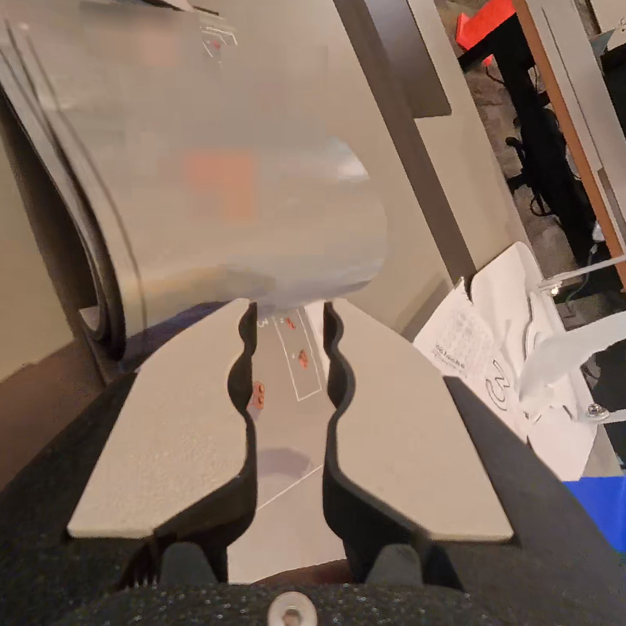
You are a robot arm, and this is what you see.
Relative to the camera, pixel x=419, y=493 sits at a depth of 69mm.
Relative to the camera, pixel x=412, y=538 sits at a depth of 63mm.
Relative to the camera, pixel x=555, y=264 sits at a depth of 3059mm.
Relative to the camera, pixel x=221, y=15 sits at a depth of 244mm.
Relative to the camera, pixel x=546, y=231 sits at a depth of 3099mm.
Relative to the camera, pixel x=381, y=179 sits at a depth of 311mm.
